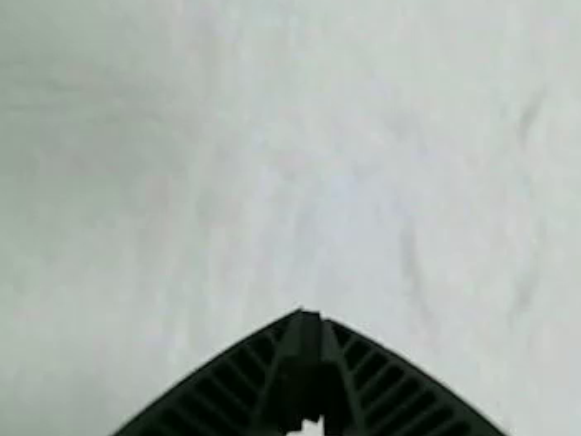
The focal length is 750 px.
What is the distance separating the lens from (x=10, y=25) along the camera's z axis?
20.2cm

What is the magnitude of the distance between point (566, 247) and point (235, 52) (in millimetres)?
98

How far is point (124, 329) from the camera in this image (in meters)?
0.201

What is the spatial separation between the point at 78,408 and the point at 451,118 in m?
0.124

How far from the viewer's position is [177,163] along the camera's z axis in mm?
198

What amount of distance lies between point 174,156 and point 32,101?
0.130 feet

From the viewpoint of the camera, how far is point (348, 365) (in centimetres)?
12.0

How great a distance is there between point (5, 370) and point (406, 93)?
0.128m

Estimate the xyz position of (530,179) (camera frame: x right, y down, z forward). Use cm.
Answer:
(6.1, -1.0, 18.6)

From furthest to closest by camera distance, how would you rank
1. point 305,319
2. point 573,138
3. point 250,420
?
1. point 573,138
2. point 305,319
3. point 250,420

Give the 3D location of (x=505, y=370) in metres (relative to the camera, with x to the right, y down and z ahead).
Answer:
(0.055, 0.039, 0.189)

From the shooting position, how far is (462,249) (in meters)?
0.189

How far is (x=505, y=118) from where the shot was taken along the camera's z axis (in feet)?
0.610

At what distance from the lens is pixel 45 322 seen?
0.669 feet

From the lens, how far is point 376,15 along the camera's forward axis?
7.45 inches

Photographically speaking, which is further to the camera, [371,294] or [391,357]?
[371,294]

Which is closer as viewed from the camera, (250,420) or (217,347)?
(250,420)

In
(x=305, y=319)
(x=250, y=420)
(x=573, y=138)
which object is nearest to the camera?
(x=250, y=420)

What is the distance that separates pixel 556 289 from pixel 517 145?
0.038m

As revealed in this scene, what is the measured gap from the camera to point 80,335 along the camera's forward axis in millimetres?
203

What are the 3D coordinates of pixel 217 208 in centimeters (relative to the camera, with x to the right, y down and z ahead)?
(-1.9, -0.3, 19.7)

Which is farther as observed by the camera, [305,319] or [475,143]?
[475,143]

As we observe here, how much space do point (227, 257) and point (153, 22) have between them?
63mm
